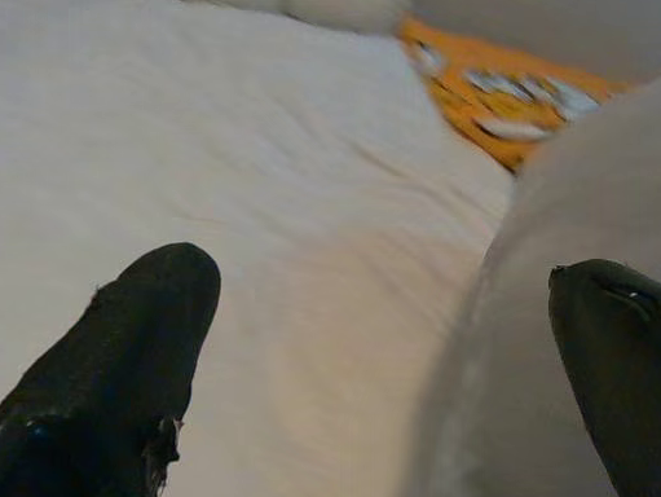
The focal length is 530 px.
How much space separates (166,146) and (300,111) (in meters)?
0.205

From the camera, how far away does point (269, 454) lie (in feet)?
0.978

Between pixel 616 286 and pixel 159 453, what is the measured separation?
0.074 metres

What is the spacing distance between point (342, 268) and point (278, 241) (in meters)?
0.060

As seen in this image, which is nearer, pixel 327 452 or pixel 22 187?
pixel 327 452

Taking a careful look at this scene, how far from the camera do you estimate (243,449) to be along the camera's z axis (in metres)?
0.297

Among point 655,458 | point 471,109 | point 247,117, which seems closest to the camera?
point 655,458

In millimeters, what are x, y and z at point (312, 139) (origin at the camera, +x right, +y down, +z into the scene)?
(-21, -129, 614)

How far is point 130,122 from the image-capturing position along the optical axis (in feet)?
1.782

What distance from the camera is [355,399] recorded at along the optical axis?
342 millimetres

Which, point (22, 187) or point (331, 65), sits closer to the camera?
point (22, 187)

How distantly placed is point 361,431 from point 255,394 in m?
0.070

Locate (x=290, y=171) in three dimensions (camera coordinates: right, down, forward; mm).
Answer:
(-42, -81, 548)

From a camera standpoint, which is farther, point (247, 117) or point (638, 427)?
point (247, 117)

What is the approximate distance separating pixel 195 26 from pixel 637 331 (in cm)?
85.4

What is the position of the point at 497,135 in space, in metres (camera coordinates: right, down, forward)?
(0.230, -0.156, 0.709)

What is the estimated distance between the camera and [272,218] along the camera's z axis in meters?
0.473

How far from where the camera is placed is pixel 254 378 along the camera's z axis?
0.335 meters

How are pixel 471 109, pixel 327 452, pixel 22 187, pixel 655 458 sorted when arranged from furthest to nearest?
pixel 471 109
pixel 22 187
pixel 327 452
pixel 655 458

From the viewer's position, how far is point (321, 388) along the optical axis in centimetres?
34.2

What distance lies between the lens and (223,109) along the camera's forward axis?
61.9 centimetres

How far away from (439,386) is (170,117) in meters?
0.406

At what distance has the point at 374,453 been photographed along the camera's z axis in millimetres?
314
